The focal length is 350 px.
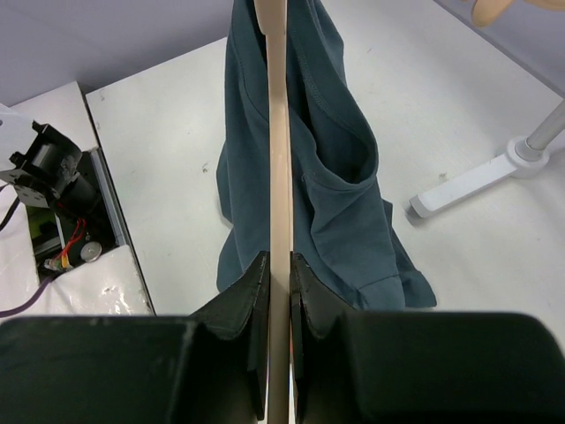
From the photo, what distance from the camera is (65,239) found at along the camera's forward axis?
502mm

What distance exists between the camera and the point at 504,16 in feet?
1.996

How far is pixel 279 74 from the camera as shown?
134 mm

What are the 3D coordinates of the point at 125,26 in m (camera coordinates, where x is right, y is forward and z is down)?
(-0.282, 0.631, -0.338)

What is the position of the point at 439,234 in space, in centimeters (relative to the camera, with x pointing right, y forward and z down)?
(21.3, 46.3, 3.2)

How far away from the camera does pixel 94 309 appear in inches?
17.82

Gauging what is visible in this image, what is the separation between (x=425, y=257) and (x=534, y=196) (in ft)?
0.607

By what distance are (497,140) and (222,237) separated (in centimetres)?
43.9

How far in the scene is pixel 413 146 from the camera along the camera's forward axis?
1.752ft

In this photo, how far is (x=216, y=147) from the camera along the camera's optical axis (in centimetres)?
56.5

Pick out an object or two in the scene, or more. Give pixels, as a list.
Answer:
- hanger (276, 132)

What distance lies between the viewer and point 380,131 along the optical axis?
55.3cm

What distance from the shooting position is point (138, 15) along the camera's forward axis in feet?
2.053

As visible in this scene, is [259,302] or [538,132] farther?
[538,132]

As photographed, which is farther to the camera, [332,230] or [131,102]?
[131,102]

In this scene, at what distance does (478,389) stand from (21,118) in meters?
0.472

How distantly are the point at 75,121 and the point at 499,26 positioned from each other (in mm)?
784

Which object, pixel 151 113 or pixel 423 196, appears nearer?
pixel 423 196
